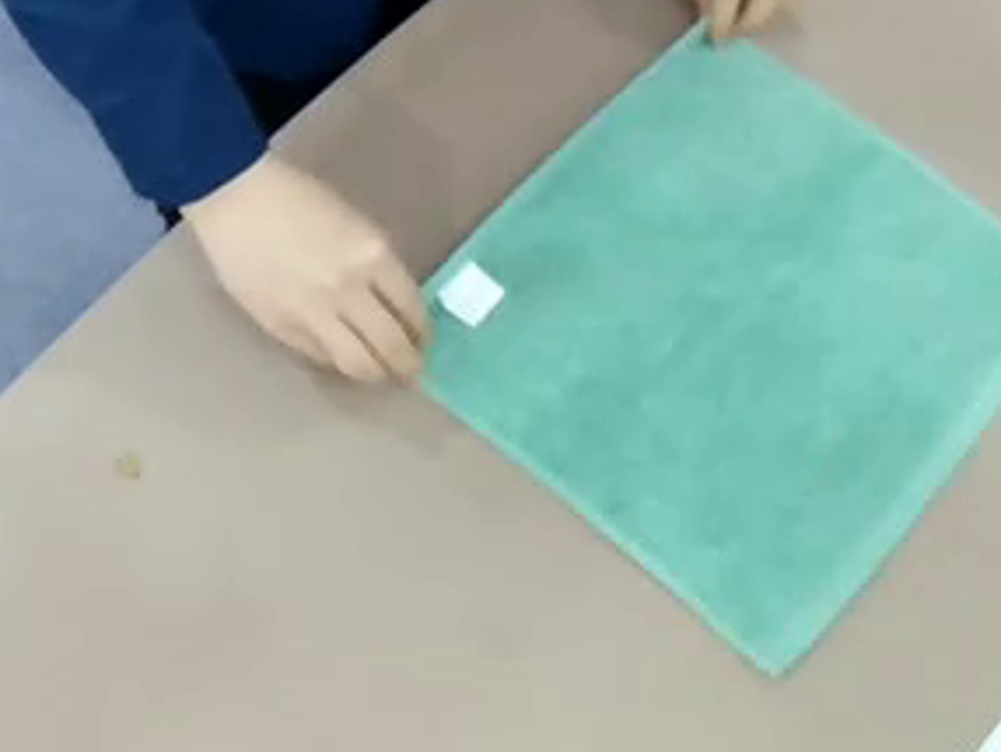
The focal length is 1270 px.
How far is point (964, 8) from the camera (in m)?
0.836
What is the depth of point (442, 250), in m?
0.795
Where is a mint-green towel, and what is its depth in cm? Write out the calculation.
Position in the image: (761, 330)
Edges: (544, 166), (937, 493)
Apparent span = √((937 - 544)² + (493 - 166)²) = 511 px
Actual span ≈ 32.7 cm
Depth = focal length · actual span / apparent span = 1270 · 32.7 / 511 = 81.3 cm
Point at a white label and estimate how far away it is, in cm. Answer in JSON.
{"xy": [470, 295], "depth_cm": 78.1}
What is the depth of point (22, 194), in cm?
183.6
